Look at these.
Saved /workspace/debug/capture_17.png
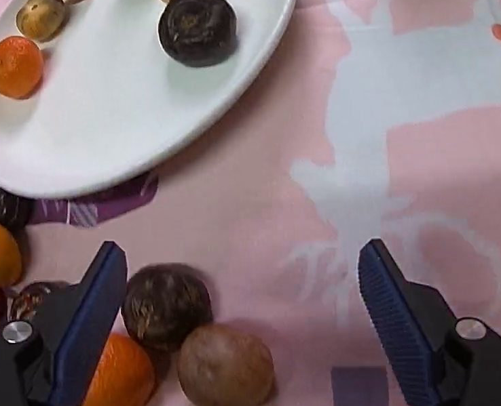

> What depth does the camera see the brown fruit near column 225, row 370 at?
6.1 inches
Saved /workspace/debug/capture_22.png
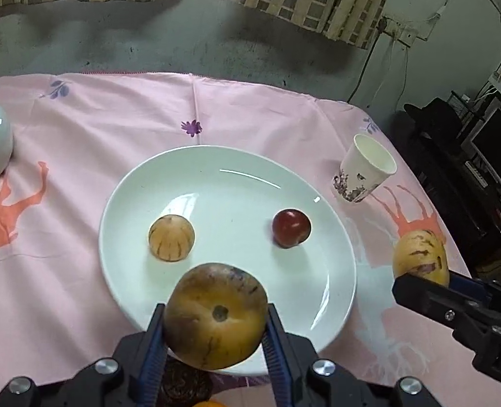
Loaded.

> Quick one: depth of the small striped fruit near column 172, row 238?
9.8 inches
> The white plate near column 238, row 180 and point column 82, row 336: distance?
9.6 inches
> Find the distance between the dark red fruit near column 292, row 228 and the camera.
12.0 inches
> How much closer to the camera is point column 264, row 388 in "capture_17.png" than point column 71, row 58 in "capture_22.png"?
23.2 inches
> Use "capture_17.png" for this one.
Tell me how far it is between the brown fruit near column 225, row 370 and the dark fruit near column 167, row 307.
1.6 inches
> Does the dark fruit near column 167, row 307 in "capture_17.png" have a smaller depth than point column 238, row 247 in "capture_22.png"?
yes
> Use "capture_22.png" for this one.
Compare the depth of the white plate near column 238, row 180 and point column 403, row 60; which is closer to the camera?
the white plate near column 238, row 180
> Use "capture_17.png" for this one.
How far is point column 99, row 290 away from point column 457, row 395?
3.3 inches
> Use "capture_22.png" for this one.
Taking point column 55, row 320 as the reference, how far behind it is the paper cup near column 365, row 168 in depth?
6.7 inches
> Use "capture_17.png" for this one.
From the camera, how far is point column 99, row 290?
3.9 inches
